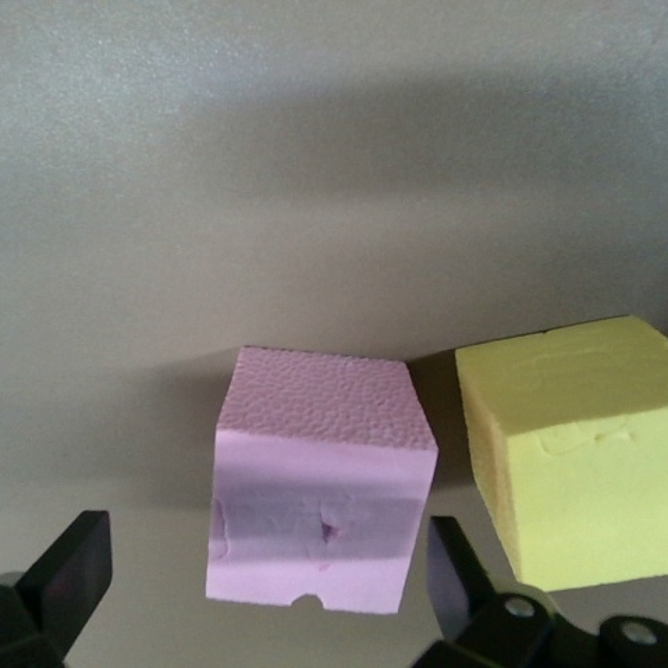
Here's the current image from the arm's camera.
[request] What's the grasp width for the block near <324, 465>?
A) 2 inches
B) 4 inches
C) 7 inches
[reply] A
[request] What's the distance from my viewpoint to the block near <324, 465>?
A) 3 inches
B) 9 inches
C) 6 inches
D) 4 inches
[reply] C
